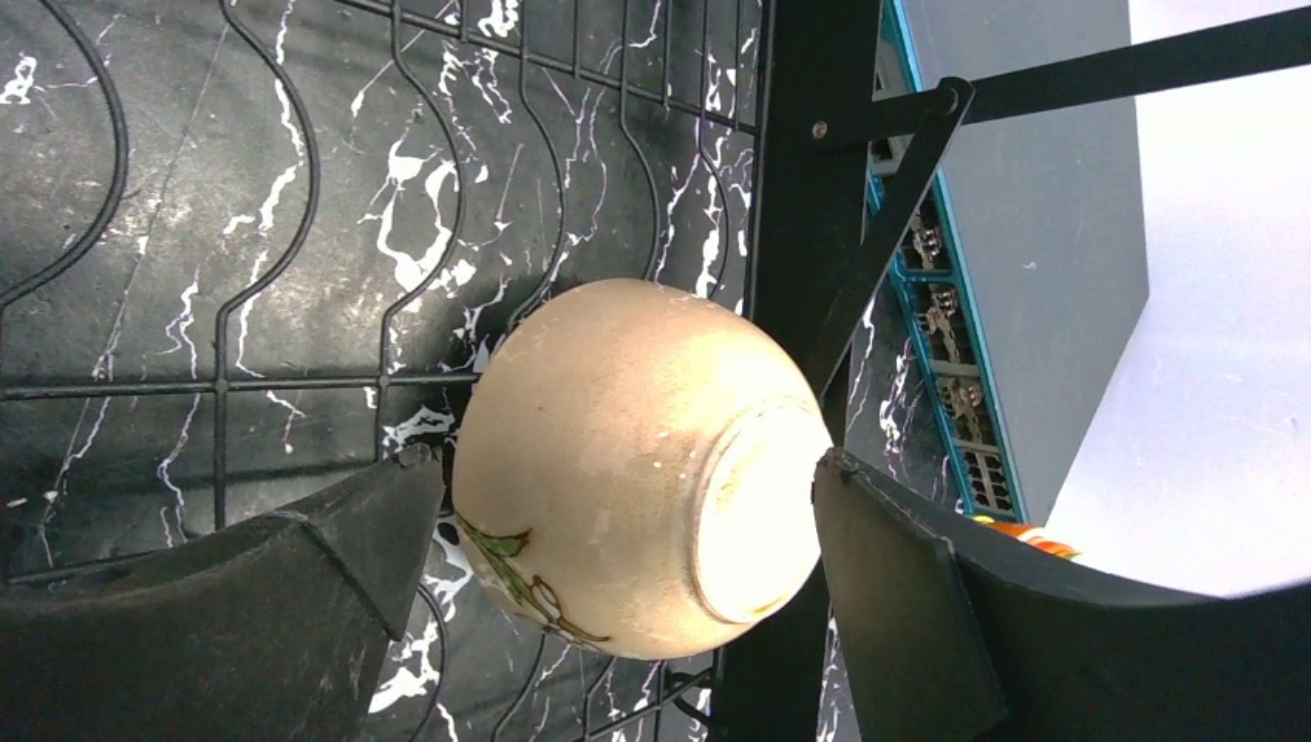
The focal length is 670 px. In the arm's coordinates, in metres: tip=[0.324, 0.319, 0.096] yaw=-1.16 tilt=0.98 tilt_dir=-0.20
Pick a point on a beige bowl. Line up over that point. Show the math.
Beige bowl: at (643, 436)
Going straight down, the gripper lands at: (621, 457)
Error right in the picture ≈ 0.005 m
Error up in the picture ≈ 0.003 m
Picture right, in the arm's axes = (cos(yaw), sin(yaw)) = (cos(-1.16), sin(-1.16)) = (0.399, -0.917)
Picture up, in the arm's axes = (-sin(yaw), cos(yaw)) = (0.917, 0.399)
Move = error right × picture right + error up × picture up = 0.005 × (0.399, -0.917) + 0.003 × (0.917, 0.399) = (0.005, -0.003) m
New position = tip + move = (0.324, 0.319) + (0.005, -0.003) = (0.329, 0.316) m
Distance to move = √(0.005² + (-0.003)²) = 0.006 m
Lined up before moving (within 0.02 m)? 0.006 < 0.02, so yes
